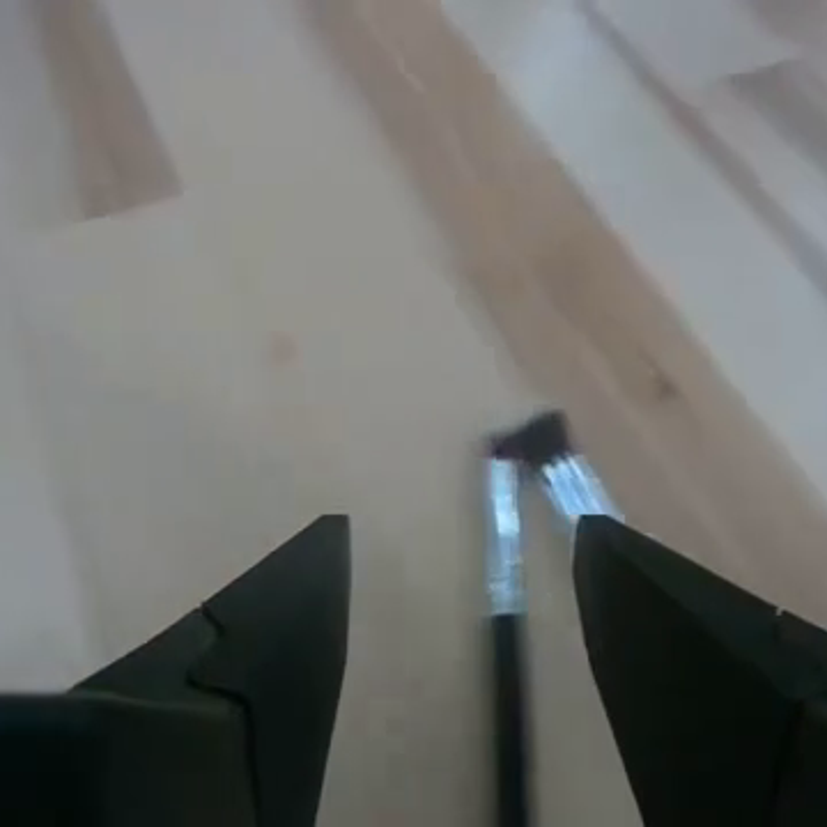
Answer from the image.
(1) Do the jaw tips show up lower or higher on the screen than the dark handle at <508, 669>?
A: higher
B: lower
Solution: A
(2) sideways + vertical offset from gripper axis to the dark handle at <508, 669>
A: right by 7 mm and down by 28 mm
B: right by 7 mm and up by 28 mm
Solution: A
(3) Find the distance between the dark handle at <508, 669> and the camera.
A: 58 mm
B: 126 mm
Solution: B
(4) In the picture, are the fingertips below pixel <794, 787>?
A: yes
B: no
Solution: B
